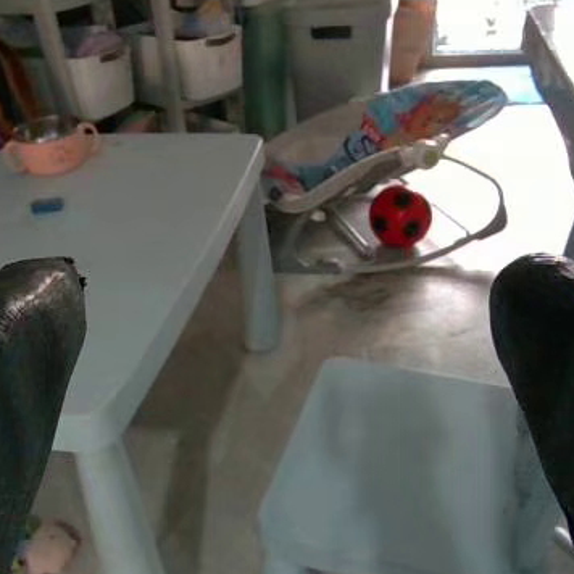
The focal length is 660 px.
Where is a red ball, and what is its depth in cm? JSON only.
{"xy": [402, 215], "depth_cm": 143.4}
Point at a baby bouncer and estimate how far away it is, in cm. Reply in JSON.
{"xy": [390, 160], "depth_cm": 137.8}
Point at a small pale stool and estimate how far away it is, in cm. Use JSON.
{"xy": [407, 489], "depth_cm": 67.0}
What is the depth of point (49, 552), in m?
0.970
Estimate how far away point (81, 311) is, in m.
0.107
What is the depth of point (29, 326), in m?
0.081
